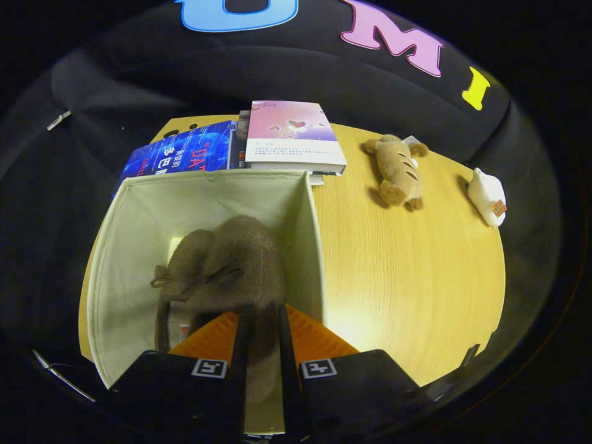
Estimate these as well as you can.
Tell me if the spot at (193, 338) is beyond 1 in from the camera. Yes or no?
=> yes
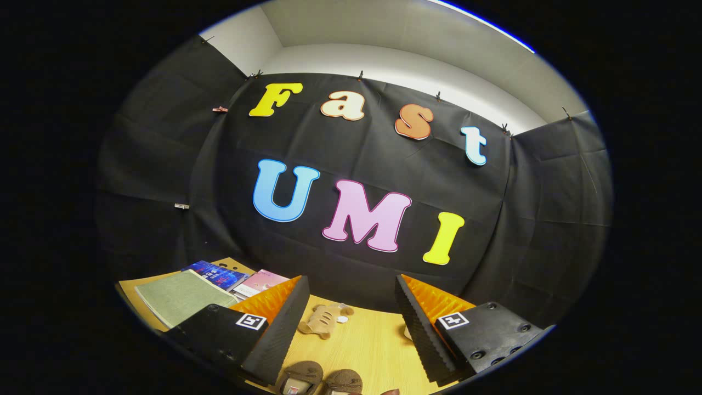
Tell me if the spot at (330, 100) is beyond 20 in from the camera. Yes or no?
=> yes
